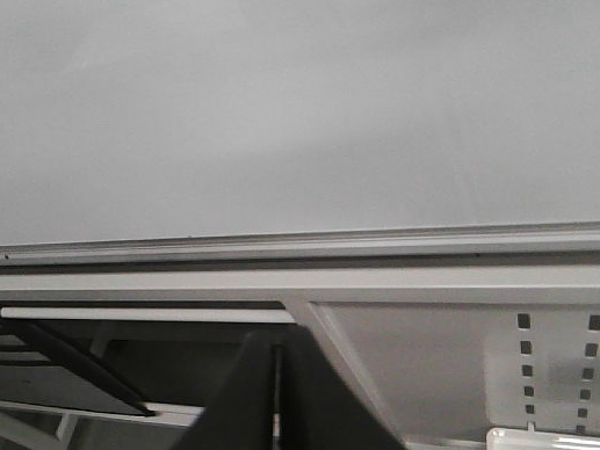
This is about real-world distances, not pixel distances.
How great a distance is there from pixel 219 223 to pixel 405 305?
13.8cm

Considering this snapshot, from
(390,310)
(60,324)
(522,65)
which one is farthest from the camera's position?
(60,324)

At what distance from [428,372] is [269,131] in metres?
0.290

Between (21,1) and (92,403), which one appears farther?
(92,403)

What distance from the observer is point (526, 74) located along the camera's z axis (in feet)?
0.690

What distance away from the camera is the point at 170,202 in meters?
0.314

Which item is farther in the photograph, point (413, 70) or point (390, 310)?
point (390, 310)

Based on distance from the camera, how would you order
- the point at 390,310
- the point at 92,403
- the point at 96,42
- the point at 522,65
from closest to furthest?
the point at 522,65
the point at 96,42
the point at 390,310
the point at 92,403

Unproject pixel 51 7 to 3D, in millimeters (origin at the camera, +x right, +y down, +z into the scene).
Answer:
(-97, -85, 220)

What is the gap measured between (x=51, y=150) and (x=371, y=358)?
293mm

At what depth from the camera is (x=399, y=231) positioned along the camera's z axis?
0.299 metres

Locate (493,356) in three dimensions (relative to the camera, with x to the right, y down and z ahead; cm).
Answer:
(14.0, 9.5, 42.1)

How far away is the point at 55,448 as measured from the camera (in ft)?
3.993

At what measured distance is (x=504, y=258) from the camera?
12.78 inches

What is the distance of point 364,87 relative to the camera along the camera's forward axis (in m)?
0.227

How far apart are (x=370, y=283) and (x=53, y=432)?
1130 millimetres

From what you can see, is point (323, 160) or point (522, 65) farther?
point (323, 160)

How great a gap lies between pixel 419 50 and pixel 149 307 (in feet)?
1.088

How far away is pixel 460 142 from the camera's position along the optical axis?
0.242 m

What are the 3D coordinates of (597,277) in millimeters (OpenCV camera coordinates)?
(153, 27, 302)

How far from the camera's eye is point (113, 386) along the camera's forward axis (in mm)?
683

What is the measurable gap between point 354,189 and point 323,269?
0.321 feet

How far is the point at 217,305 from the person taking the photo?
0.433 metres
